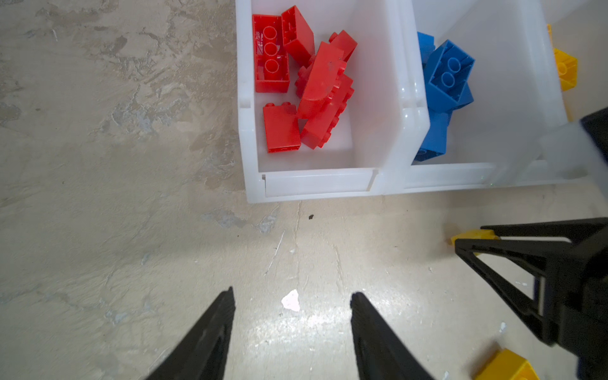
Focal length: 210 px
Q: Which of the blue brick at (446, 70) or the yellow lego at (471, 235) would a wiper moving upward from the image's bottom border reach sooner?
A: the yellow lego
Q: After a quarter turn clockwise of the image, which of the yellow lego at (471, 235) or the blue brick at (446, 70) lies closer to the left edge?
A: the yellow lego
